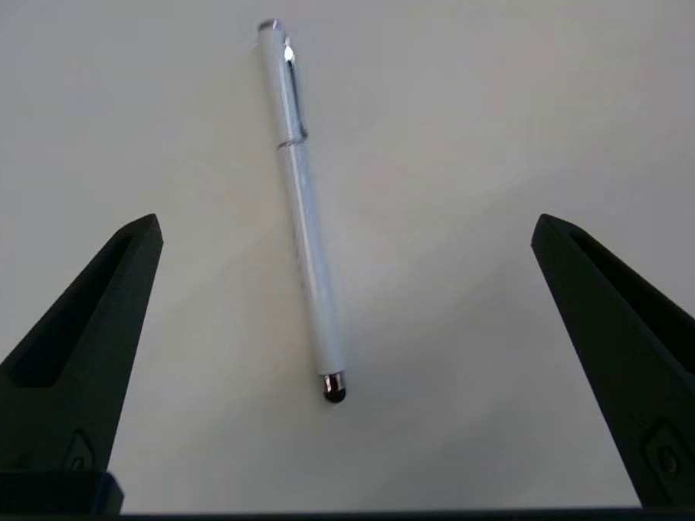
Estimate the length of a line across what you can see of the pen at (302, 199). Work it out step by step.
True size ≈ 14.6 cm
Endpoints: (270, 19), (339, 401)
Apparent size = √((339 - 270)² + (401 - 19)²) = 388 px
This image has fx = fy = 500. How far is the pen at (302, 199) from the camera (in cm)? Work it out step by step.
Distance from the camera = focal length × true size / apparent size = 500 × 14.6 / 388 = 18.8 cm
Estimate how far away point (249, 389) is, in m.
0.182
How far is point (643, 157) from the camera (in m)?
0.176
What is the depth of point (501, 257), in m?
0.178
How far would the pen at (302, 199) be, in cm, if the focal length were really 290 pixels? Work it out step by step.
Distance from the camera = focal length × true size / apparent size = 290 × 14.6 / 388 = 10.9 cm
